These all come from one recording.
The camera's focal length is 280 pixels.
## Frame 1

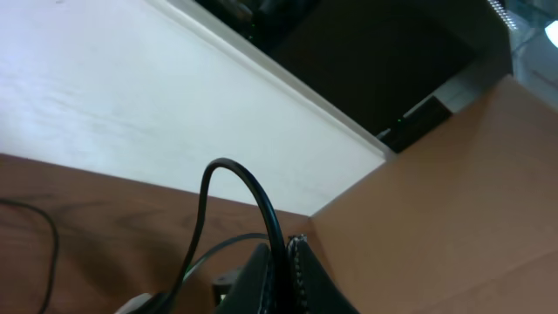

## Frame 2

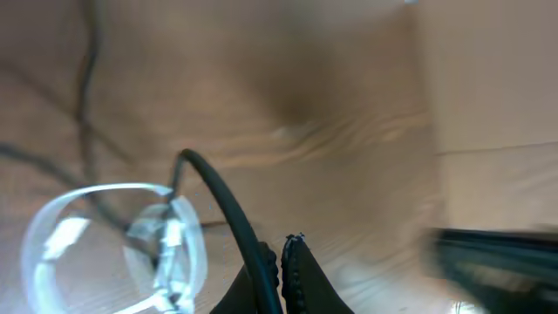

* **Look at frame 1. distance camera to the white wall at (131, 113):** 48.8 cm
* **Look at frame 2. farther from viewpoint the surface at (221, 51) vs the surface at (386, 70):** The surface at (386, 70)
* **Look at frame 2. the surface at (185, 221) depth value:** 29.2 cm
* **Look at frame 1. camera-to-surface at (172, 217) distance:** 62.8 cm
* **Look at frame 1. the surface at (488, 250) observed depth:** 67.3 cm
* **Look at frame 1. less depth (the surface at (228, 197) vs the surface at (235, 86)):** The surface at (235, 86)
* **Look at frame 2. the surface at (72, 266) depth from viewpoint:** 23.0 cm
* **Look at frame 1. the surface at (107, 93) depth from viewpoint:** 44.6 cm
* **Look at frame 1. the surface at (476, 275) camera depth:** 68.0 cm
